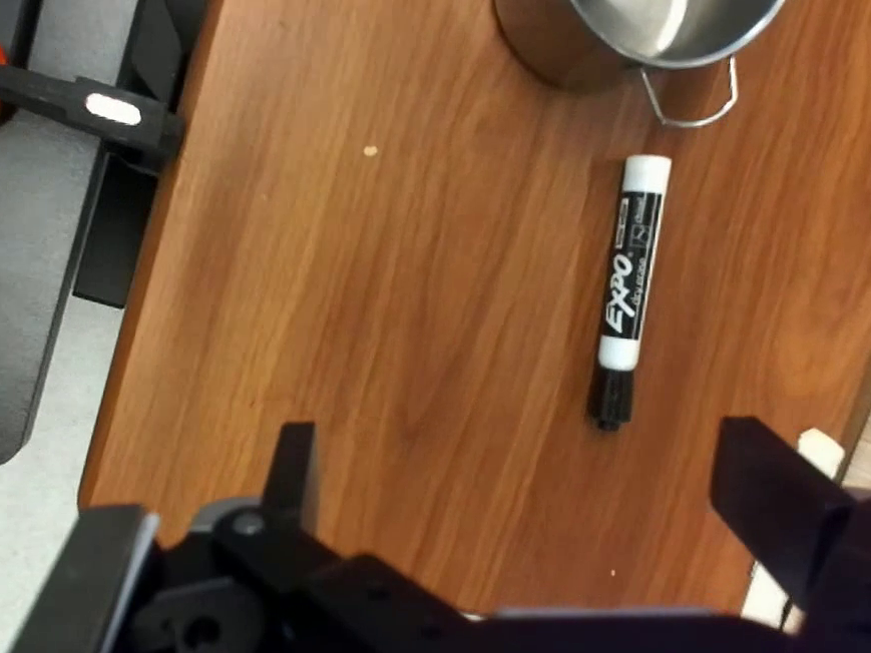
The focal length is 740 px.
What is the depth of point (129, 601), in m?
0.096
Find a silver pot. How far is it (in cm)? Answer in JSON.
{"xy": [580, 41], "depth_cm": 25.9}
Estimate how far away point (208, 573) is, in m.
0.111
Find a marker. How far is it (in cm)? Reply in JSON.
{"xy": [629, 268], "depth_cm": 31.6}
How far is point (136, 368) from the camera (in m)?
0.298
